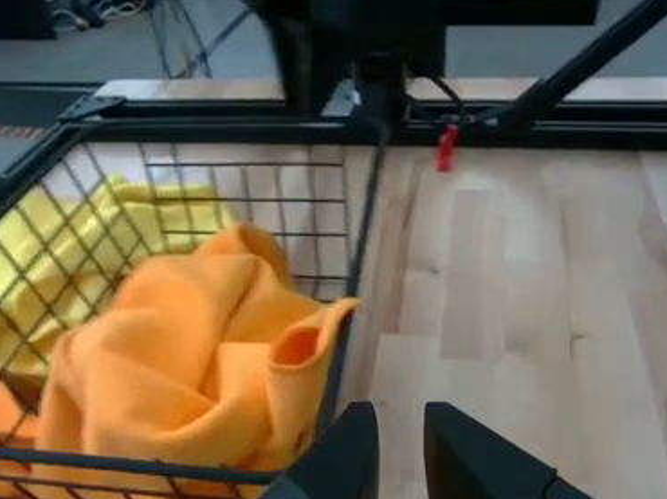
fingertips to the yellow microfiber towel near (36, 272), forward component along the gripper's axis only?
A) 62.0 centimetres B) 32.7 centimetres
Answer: B
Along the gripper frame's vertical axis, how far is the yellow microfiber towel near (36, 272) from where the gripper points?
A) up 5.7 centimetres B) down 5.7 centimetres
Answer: B
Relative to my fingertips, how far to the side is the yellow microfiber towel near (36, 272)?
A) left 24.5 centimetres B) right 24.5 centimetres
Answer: A
